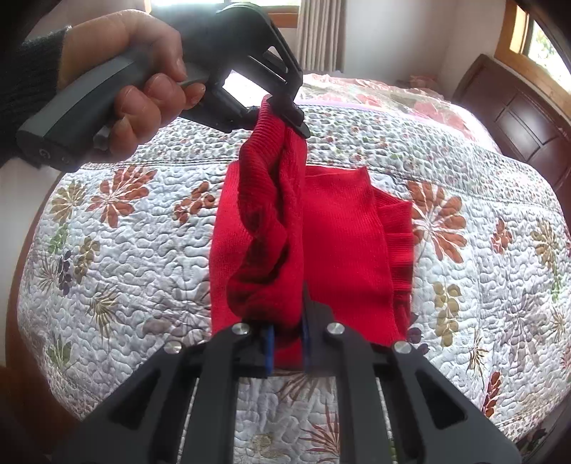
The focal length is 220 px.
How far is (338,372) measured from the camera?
2.46 inches

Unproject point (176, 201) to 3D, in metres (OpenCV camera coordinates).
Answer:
(-0.192, -0.058, 0.344)

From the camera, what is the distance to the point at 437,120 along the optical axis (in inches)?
30.66

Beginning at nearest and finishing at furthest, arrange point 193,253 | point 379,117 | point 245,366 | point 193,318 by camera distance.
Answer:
point 245,366
point 193,318
point 193,253
point 379,117

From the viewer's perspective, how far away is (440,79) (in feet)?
3.839

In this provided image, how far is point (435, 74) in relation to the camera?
1.203 meters

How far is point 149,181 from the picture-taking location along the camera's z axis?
0.362m

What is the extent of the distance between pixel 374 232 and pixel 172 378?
0.282m

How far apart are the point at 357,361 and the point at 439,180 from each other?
15.83 inches

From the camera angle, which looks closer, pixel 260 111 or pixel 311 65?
pixel 260 111

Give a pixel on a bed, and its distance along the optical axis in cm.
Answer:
(464, 286), 24.9 cm

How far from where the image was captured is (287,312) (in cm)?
8.8

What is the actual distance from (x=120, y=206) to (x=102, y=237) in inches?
2.84

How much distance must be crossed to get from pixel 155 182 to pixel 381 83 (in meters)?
1.349

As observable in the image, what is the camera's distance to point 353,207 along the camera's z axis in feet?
1.004

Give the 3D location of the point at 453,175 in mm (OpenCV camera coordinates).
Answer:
(330, -117, 330)

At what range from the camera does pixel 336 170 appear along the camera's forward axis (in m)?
0.337

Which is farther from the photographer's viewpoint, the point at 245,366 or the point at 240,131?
the point at 240,131
